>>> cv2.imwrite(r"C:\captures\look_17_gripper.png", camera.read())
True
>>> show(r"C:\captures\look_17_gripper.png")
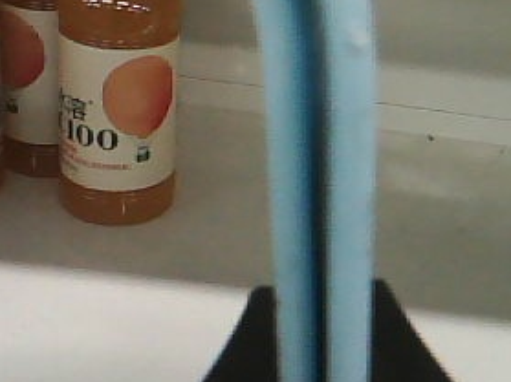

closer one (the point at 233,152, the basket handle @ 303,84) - The basket handle @ 303,84.
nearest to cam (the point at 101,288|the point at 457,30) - The point at 101,288.
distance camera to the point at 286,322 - 0.091 metres.
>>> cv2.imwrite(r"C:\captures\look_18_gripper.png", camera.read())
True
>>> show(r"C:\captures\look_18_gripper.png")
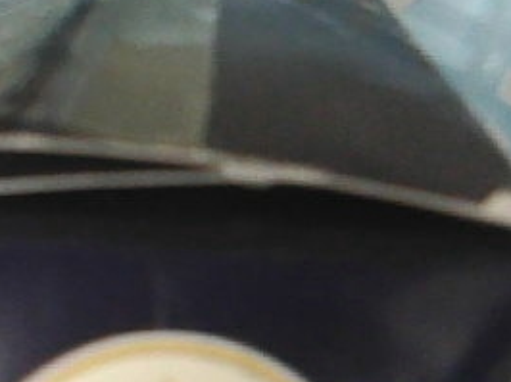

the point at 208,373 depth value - 0.064 metres.
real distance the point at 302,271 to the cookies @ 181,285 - 0.008 metres.
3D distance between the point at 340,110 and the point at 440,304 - 0.020 metres.
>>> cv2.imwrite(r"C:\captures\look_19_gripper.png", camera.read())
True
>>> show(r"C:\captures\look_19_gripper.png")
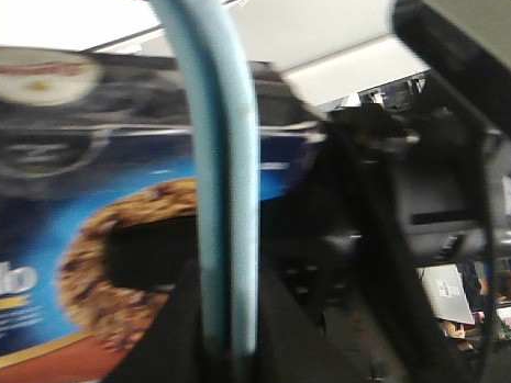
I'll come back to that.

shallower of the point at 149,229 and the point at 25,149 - The point at 25,149.
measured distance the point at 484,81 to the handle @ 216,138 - 0.120 metres.
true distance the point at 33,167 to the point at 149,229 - 0.044 metres.
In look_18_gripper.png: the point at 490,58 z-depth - 0.268 metres.
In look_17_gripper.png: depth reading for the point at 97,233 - 0.477 metres.
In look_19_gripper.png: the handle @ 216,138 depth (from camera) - 0.086 metres.
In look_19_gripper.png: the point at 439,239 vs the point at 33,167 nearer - The point at 33,167.
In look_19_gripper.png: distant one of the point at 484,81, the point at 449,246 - The point at 449,246.
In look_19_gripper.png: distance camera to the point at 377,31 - 1.216 metres.
